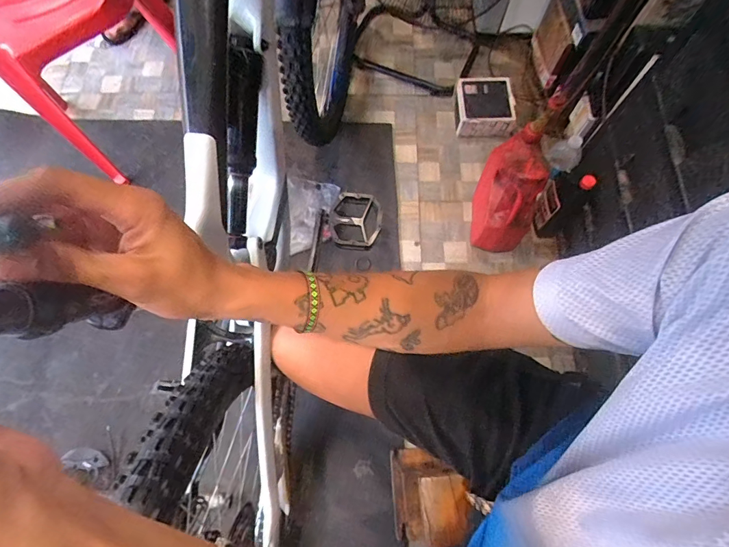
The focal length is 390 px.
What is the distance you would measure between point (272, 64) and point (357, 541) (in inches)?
39.30

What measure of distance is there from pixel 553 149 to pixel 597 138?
111mm

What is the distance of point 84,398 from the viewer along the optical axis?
3.385 feet

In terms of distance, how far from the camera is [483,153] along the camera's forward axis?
129.1 centimetres

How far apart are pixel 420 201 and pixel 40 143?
119.9cm

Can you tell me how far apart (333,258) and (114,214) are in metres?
0.90

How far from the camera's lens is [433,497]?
0.60 metres

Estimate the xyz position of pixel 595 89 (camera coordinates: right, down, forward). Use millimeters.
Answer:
(633, -504, 1075)

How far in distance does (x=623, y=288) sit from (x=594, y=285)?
2.0 centimetres

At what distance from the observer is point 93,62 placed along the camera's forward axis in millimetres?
1389

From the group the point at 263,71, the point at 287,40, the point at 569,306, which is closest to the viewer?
the point at 569,306

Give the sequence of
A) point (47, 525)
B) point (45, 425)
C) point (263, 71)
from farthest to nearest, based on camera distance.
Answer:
1. point (45, 425)
2. point (263, 71)
3. point (47, 525)

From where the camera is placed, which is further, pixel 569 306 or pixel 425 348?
pixel 425 348

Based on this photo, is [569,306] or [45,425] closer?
[569,306]

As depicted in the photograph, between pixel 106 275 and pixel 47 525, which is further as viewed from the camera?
pixel 106 275

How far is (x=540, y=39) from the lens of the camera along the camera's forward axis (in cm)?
121.1

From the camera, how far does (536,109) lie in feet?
4.16

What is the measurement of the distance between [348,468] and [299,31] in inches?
37.69

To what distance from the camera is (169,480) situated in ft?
1.25

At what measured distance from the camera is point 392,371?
1.621 ft

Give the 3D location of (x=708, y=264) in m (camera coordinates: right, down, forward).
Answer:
(0.206, -0.005, 0.235)

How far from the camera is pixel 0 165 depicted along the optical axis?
1211 mm

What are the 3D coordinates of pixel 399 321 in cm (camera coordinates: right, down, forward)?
(3.1, 4.3, 35.2)
